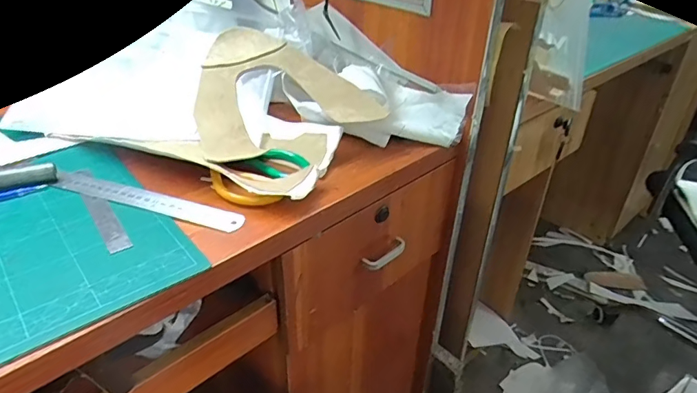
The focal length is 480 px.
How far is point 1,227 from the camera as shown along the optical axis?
0.45 m

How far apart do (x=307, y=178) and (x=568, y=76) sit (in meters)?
0.45

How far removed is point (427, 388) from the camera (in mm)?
933

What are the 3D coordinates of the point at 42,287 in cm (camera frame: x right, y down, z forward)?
(-25.1, 7.5, 39.3)

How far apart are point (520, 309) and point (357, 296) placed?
0.89 m

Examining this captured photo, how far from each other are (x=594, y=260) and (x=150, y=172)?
1.42 meters

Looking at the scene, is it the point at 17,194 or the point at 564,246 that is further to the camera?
the point at 564,246

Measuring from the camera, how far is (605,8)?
4.787 ft

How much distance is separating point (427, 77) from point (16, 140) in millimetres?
532

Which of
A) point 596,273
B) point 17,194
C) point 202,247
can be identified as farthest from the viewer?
point 596,273

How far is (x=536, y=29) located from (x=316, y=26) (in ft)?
1.07

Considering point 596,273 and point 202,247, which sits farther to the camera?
point 596,273

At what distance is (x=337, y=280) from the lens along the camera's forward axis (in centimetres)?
58.7

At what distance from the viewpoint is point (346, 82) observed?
24.64 inches

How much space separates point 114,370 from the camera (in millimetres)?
460

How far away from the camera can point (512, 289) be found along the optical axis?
1342 mm

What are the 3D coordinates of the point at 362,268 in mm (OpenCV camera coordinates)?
(18, 90, 601)

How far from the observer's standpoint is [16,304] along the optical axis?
37.7 centimetres

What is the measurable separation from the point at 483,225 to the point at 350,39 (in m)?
0.38

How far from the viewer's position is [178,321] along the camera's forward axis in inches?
19.63

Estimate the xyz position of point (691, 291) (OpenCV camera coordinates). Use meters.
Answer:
(1.018, 0.283, 1.422)

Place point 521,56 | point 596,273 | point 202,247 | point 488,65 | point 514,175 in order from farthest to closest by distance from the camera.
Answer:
point 596,273
point 514,175
point 521,56
point 488,65
point 202,247
